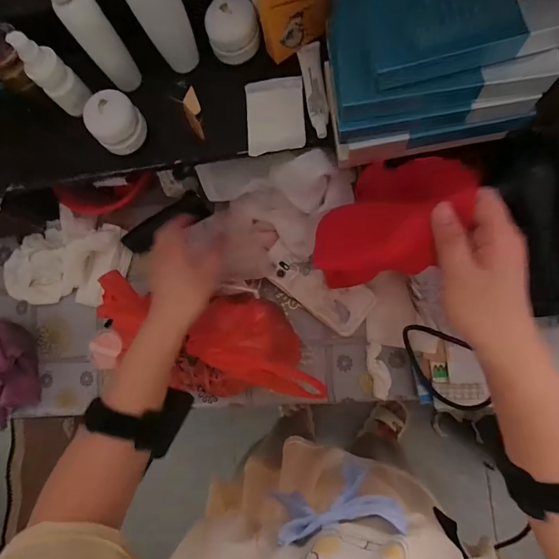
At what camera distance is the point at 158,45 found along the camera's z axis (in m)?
0.45

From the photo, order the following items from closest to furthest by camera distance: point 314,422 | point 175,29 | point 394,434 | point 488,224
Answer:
point 488,224
point 175,29
point 394,434
point 314,422

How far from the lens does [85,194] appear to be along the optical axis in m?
0.60

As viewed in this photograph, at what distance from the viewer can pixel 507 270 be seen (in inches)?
9.26

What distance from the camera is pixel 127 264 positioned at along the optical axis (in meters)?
0.58

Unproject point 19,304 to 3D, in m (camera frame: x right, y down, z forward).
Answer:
(-0.427, 0.045, 0.581)

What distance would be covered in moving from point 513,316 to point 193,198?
446 millimetres

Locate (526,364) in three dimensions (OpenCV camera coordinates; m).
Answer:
(0.155, 0.055, 0.225)

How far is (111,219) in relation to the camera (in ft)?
1.97

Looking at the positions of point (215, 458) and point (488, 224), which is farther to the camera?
point (215, 458)

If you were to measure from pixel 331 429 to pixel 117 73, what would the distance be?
1.10 metres

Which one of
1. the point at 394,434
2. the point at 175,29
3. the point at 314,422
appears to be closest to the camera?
the point at 175,29

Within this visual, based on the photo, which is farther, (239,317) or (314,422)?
(314,422)

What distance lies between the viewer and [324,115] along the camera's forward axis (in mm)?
438

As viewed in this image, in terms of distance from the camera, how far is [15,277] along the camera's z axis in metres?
0.59

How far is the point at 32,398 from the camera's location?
0.56m

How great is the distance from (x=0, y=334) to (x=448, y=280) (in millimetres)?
616

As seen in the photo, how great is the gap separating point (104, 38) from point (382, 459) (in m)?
0.71

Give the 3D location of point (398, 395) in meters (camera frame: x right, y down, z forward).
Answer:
(0.166, 0.165, 0.494)

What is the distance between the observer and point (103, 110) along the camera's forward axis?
43.4cm

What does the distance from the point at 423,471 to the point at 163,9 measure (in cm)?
120.1

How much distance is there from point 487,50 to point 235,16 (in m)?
0.28

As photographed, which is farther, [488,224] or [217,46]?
[217,46]
